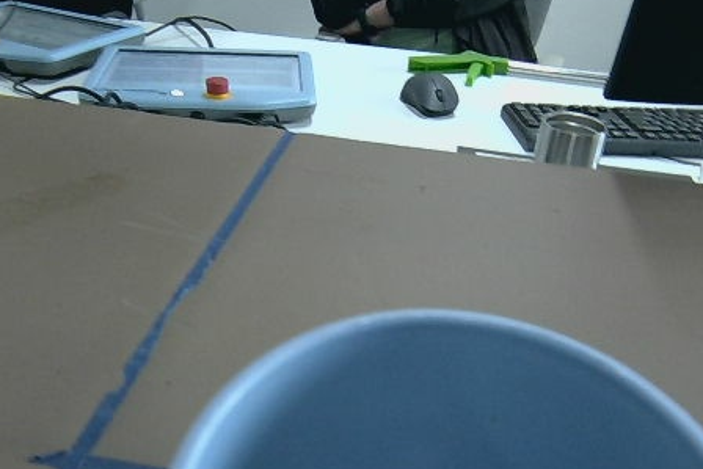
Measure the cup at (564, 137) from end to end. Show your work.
True span ~ 5.5 cm
Opposite edges: (539, 134), (603, 142)
Span in the image = sqrt((603 - 539)**2 + (142 - 134)**2) = 64 px
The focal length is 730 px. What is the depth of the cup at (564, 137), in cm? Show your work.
Distance = focal length * true span / span in the image = 730 * 5.5 / 64 = 62.7 cm
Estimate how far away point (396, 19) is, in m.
1.646
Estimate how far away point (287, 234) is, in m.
0.487
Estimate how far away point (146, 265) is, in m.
0.444
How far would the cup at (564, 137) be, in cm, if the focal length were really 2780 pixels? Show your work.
Distance = focal length * true span / span in the image = 2780 * 5.5 / 64 = 238.9 cm
